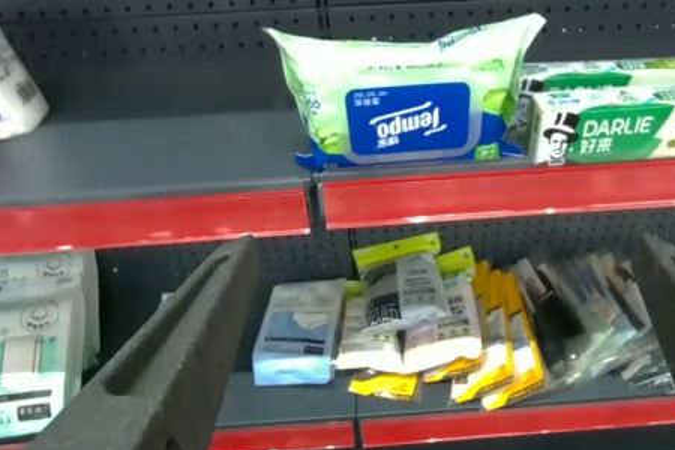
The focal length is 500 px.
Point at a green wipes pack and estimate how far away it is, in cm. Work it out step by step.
Pixel: (401, 102)
Edge pixels: (405, 43), (411, 159)
Apparent size = √((411 − 405)² + (159 − 43)²) = 116 px
Actual size ≈ 8.6 cm
Depth = focal length × actual size / apparent size = 500 × 8.6 / 116 = 37.1 cm
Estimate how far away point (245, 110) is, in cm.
52.2
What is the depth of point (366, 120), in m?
0.374
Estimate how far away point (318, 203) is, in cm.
41.5
